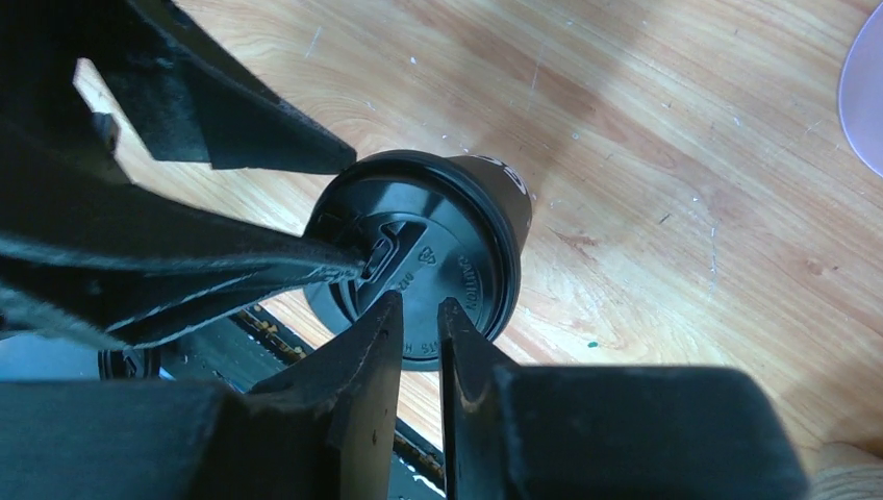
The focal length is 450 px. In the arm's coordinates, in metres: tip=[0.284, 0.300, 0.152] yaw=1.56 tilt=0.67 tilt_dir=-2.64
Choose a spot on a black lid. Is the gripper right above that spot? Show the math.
Black lid: pixel (409, 208)
Spot straight below the gripper: (440, 281)
Offset right in the image ≈ -0.009 m
Offset up in the image ≈ 0.028 m
Image right, in the arm's axes = (cos(yaw), sin(yaw)) = (cos(1.56), sin(1.56)) = (0.011, 1.000)
Image up, in the arm's axes = (-sin(yaw), cos(yaw)) = (-1.000, 0.011)
Move = offset right × image right + offset up × image up = -0.009 × (0.011, 1.000) + 0.028 × (-1.000, 0.011) = (-0.028, -0.009) m
Target = tip + move = (0.284, 0.300) + (-0.028, -0.009) = (0.256, 0.291) m
Distance to move = √((-0.028)² + (-0.009)²) = 0.029 m
Lined up (within 0.02 m)? 0.029 ≥ 0.02, so no
